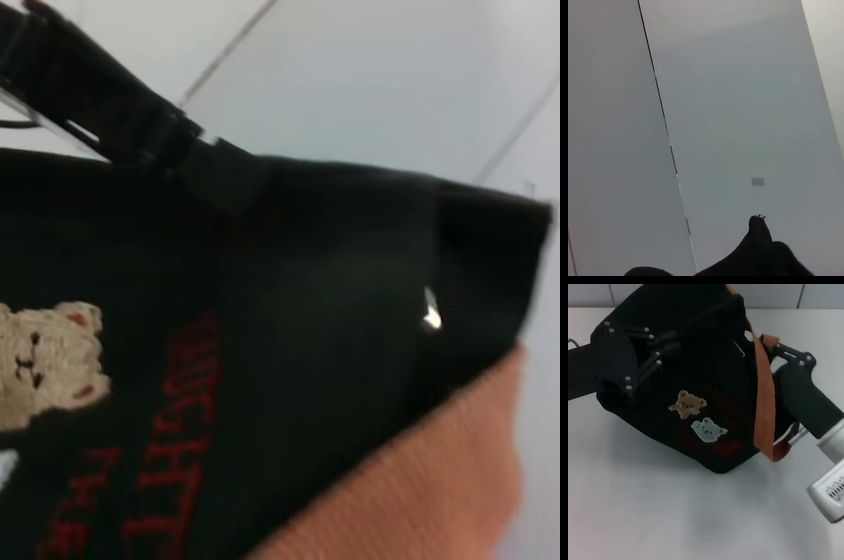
Question: distance from camera to pixel [4, 139] in mm? Roughly is fine. Digits only.
Answer: 751

Question: Distance of pixel [213, 64] from camera < 500 millimetres? Return a boolean.
Answer: false

Question: Which one is closer up, pixel [536, 378] or pixel [377, 122]?
Answer: pixel [536, 378]

